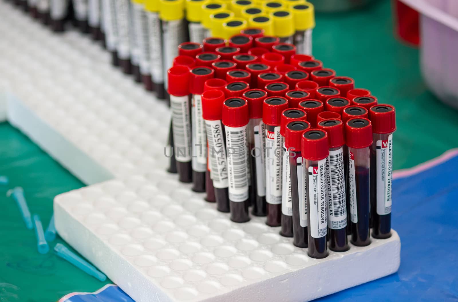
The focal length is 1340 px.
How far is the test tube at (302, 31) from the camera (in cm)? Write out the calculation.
Edge pixels: (301, 2), (306, 54)
Actual size ≈ 3.6 cm
Size in the image = √((306 - 301)² + (54 - 2)²) = 52 px
Distance = focal length × actual size / size in the image = 1340 × 3.6 / 52 = 92.8 cm
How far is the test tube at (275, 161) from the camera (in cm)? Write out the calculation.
Edge pixels: (276, 96), (269, 226)
Actual size ≈ 7.9 cm
Size in the image = √((276 - 269)² + (226 - 96)²) = 130 px
Distance = focal length × actual size / size in the image = 1340 × 7.9 / 130 = 81.4 cm
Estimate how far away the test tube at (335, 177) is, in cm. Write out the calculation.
Edge pixels: (329, 118), (342, 252)
Actual size ≈ 7.9 cm
Size in the image = √((342 - 329)² + (252 - 118)²) = 135 px
Distance = focal length × actual size / size in the image = 1340 × 7.9 / 135 = 78.4 cm
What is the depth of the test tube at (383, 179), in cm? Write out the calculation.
Edge pixels: (382, 103), (382, 238)
Actual size ≈ 8.0 cm
Size in the image = 238 - 103 = 135 px
Distance = focal length × actual size / size in the image = 1340 × 8.0 / 135 = 79.4 cm
